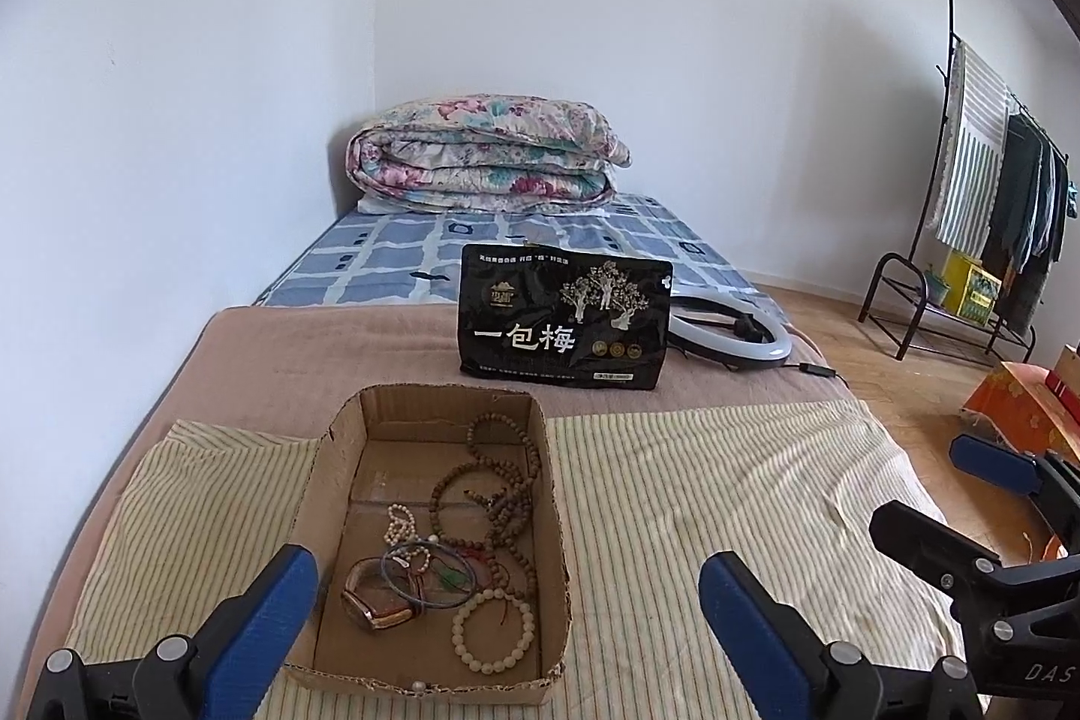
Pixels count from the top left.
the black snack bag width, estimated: 15.0 centimetres
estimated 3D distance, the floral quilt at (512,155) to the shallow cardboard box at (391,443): 94.5 centimetres
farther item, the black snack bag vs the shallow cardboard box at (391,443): the black snack bag
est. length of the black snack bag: 23.2 centimetres
